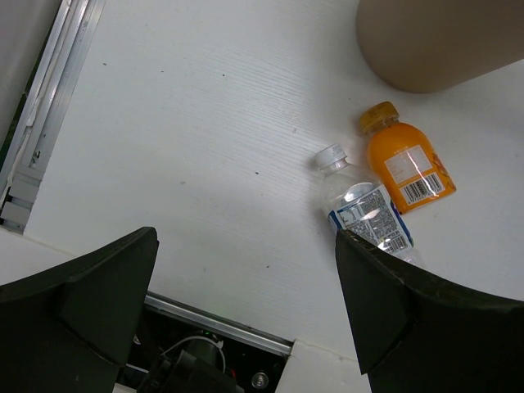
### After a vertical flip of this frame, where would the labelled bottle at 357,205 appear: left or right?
Right

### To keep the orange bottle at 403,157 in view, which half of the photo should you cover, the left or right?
Left

